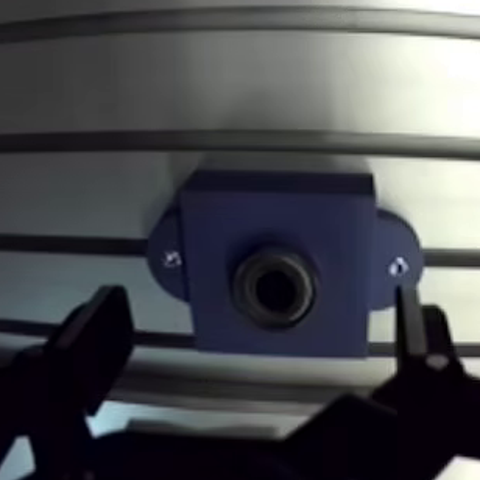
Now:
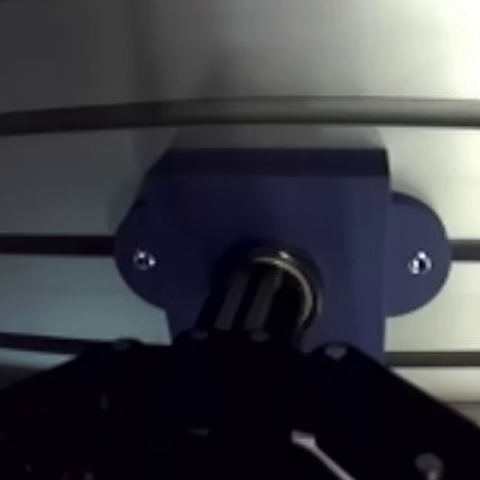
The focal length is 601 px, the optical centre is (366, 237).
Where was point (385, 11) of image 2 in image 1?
[376, 65]
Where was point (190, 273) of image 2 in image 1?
[214, 270]
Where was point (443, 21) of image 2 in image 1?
[421, 73]
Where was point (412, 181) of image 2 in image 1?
[393, 201]
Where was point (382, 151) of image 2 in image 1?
[369, 176]
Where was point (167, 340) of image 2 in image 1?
[190, 331]
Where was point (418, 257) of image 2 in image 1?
[397, 263]
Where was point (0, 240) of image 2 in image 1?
[41, 242]
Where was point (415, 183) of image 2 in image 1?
[396, 202]
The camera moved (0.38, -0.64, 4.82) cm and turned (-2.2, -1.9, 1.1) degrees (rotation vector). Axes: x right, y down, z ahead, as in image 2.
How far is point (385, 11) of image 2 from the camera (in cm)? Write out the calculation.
Match in image 1: (376, 65)
Lens distortion: too large to triangulate
Depth ≈ 17.3 cm
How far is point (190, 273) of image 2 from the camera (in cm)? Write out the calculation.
Match in image 1: (214, 270)
Lens distortion: too large to triangulate
Depth ≈ 18.6 cm
